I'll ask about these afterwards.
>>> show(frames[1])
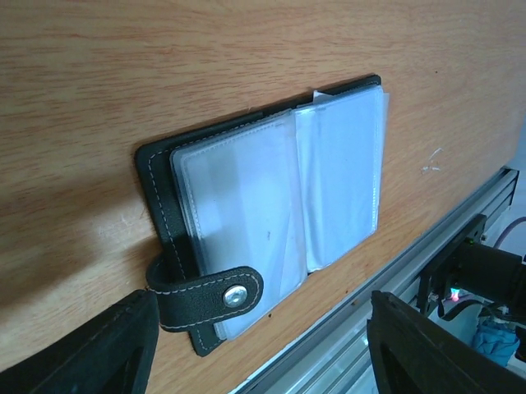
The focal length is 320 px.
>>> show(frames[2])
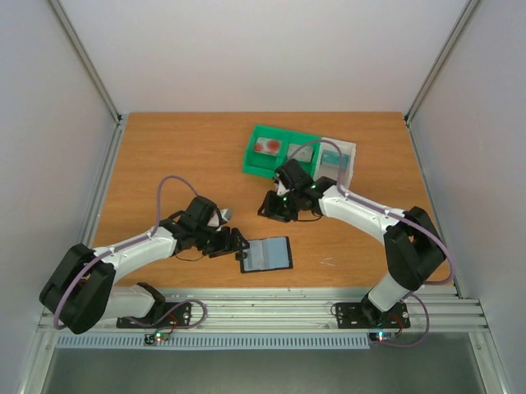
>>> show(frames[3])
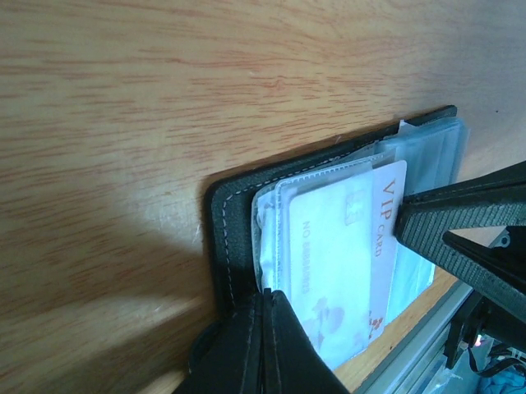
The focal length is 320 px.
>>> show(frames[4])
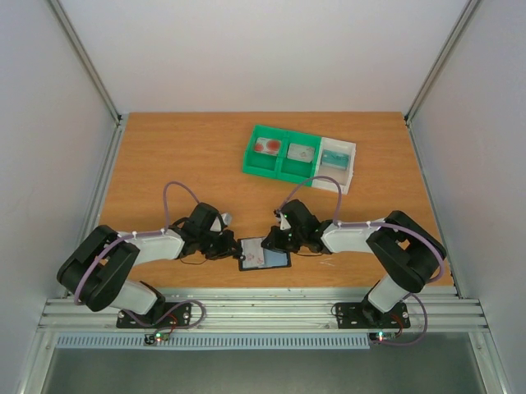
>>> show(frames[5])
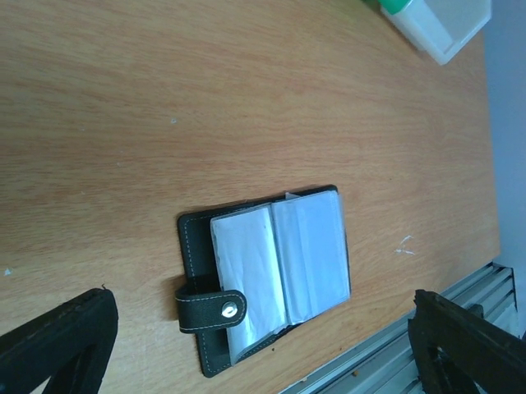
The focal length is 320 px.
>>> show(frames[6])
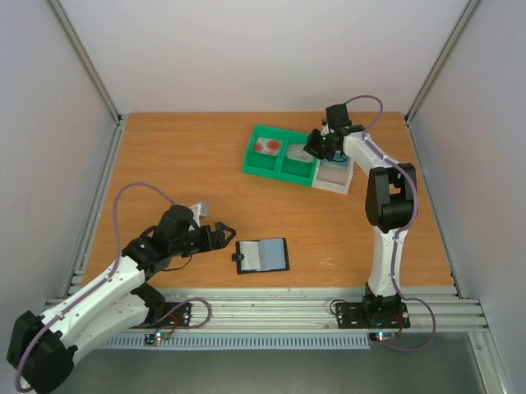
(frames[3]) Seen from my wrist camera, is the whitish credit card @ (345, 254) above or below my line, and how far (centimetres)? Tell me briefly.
Jog 0.3 cm up.
